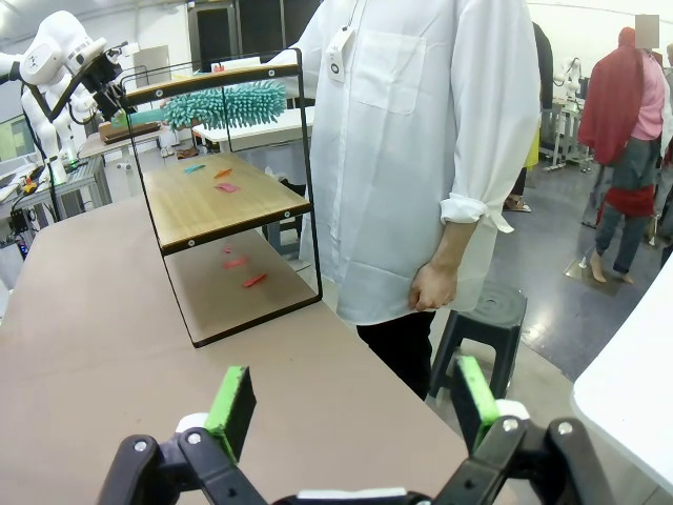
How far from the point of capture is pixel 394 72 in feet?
1.801

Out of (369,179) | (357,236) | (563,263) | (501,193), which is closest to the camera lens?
(501,193)

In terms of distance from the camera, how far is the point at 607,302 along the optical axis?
1.678 meters

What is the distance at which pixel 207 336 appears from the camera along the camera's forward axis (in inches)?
20.41

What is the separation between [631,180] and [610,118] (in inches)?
13.76

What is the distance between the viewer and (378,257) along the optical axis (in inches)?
27.80

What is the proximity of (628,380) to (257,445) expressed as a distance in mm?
477

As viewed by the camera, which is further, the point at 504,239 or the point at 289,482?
the point at 504,239

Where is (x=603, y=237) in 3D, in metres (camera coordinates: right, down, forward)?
(1.532, -0.144, 1.789)

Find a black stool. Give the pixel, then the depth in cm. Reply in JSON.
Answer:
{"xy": [489, 316], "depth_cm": 117.2}

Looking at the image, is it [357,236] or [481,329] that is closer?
[357,236]

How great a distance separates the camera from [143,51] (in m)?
4.779

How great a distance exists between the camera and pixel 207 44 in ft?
17.706

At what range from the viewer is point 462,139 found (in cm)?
55.1

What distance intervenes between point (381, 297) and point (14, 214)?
2443 mm

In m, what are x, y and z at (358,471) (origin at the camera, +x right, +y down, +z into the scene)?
(0.022, 0.206, 0.333)

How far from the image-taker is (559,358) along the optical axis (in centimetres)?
141.9

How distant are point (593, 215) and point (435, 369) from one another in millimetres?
2103
